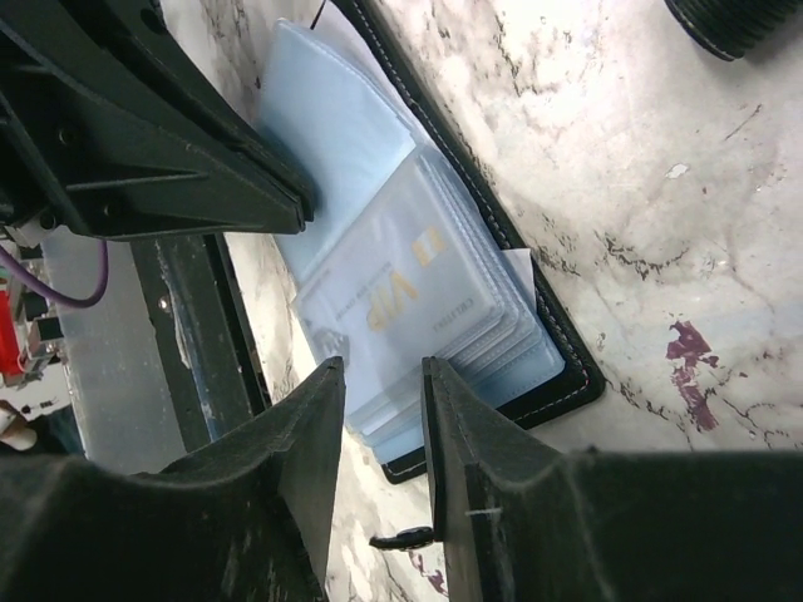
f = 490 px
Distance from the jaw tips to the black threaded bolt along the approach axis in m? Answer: 0.01 metres
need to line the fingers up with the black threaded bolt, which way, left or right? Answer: right
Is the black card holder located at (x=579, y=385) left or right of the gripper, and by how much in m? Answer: right: 0.05 metres
